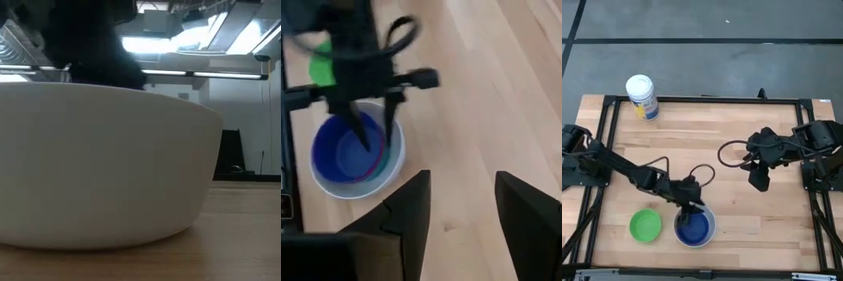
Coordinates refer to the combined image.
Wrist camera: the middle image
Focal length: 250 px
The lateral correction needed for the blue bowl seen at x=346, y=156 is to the left.
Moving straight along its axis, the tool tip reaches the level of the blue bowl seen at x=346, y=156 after 0.314 m.
